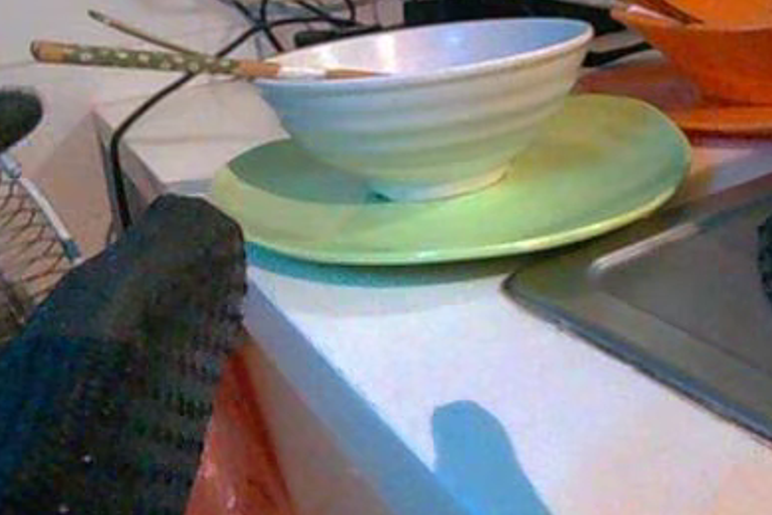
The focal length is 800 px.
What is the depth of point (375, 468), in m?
0.231
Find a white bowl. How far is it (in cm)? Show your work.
Location: (428, 129)
Opposite edges: (286, 129), (566, 96)
Span in pixels = sqrt((566 - 286)^2 + (129 - 96)^2) = 282 px
Physical span: about 11.9 cm
Distance = focal length * physical span / span in pixels = 800 * 11.9 / 282 = 33.8 cm
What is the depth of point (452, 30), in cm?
43.4
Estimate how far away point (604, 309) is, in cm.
24.9
